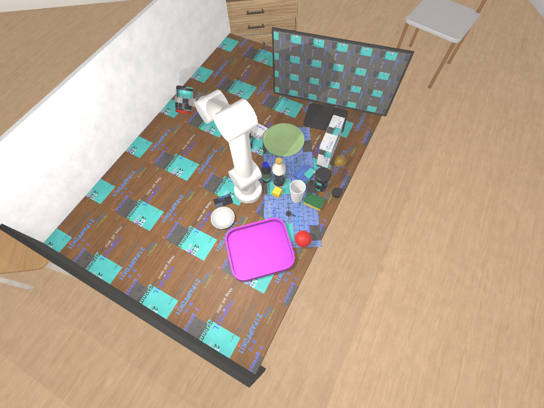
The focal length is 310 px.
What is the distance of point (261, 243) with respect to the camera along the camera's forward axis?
4.514 ft

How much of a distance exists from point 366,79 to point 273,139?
1.751ft

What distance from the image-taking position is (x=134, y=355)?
1792 millimetres

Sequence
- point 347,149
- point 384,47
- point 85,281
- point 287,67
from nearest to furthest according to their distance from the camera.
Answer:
point 85,281
point 384,47
point 287,67
point 347,149

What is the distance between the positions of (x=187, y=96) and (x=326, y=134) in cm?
68.9

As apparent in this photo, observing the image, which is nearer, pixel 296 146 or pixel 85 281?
pixel 85 281

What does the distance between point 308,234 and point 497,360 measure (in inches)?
55.20

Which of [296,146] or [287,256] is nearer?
[287,256]

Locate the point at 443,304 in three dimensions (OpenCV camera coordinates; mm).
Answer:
(1043, 612, 1867)

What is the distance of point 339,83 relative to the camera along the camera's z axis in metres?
1.446

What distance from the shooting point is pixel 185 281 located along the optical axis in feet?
4.306

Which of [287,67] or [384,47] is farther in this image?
[287,67]

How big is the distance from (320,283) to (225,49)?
5.265ft

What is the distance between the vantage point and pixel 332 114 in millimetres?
1683

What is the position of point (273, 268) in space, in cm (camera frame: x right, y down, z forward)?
(0.7, 27.8, 132.4)

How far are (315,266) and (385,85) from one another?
1.147m

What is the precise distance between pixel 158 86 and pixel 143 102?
12.3 centimetres

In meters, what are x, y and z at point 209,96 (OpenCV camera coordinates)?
(-0.257, -0.445, 1.263)

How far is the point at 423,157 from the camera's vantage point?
233.6 centimetres

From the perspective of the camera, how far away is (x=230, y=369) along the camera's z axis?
0.955 meters

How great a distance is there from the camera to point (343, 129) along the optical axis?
5.371ft

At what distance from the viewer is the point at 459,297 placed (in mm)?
1881

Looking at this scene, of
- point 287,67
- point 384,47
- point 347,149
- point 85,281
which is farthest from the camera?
point 347,149
